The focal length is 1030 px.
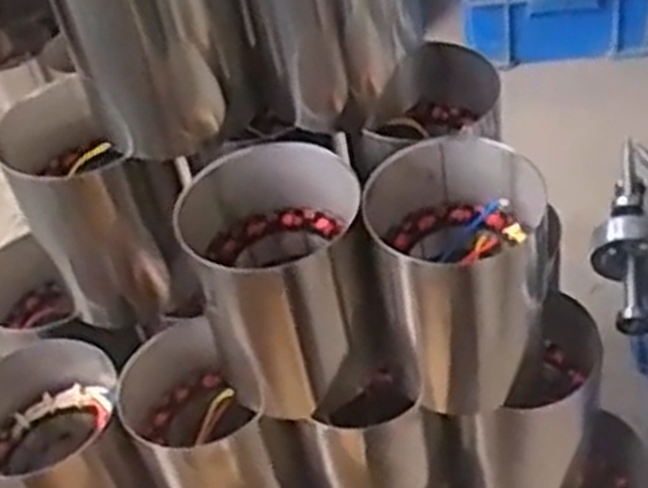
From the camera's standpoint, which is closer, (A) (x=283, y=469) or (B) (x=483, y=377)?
(B) (x=483, y=377)

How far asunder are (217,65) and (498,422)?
344 millimetres

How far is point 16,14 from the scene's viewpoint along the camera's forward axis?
1.471 meters

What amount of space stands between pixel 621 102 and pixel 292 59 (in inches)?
37.13

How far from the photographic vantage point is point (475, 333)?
2.309 feet

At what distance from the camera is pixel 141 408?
848mm

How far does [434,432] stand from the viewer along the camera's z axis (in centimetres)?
84.2

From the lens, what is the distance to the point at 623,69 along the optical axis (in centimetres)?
151.0

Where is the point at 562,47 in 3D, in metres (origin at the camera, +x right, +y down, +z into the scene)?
(0.355, -0.292, 1.490)

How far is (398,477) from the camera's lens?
80.6cm

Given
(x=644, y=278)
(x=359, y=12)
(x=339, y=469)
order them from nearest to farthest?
(x=359, y=12), (x=339, y=469), (x=644, y=278)

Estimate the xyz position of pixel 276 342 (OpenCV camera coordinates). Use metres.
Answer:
(-0.032, 0.069, 0.742)

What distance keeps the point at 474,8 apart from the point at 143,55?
0.829m

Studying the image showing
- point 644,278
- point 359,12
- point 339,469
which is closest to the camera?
point 359,12

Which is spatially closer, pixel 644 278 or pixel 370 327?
pixel 370 327

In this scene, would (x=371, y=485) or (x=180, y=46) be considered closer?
(x=180, y=46)

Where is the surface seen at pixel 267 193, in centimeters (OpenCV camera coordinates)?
(-4.0, -3.7, 76.1)

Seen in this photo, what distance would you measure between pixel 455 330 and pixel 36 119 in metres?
0.350

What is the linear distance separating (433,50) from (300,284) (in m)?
0.209

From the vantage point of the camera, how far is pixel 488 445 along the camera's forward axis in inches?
31.66

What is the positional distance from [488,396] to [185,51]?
0.329 m

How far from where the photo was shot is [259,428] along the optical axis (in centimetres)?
77.9

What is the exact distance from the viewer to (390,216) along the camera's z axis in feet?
2.424
